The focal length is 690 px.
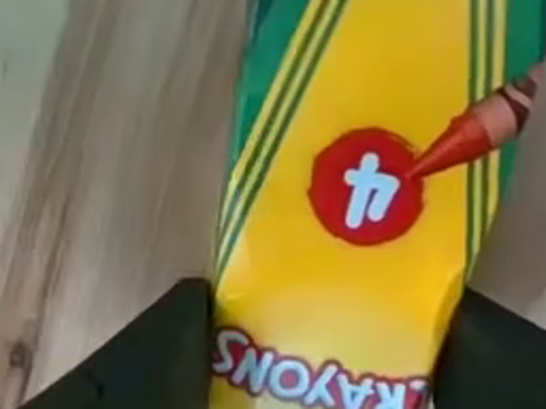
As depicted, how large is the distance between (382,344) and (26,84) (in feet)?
0.204

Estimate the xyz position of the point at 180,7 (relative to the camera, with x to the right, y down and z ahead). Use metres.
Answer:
(-0.013, -0.027, 0.095)

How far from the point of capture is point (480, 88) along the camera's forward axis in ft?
0.271

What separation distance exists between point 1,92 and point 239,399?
2.20 inches

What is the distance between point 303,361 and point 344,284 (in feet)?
0.040

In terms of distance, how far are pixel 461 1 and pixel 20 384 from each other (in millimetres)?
91

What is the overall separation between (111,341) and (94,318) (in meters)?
0.032

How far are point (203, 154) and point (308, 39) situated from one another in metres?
0.027

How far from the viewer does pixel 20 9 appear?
0.096m

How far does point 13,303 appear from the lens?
0.363 feet

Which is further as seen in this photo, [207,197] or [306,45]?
[207,197]

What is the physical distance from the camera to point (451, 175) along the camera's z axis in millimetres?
85

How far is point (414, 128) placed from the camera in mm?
84

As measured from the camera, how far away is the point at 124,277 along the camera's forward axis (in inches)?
4.27

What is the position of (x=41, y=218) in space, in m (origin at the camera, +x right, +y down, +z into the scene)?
(-0.036, 0.002, 0.106)

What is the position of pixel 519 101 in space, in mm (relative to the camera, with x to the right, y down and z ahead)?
(29, -12, 83)

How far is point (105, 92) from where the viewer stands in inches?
3.91

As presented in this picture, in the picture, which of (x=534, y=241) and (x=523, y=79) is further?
(x=534, y=241)

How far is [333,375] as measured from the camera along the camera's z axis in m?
0.093

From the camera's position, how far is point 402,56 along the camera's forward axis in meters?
0.083
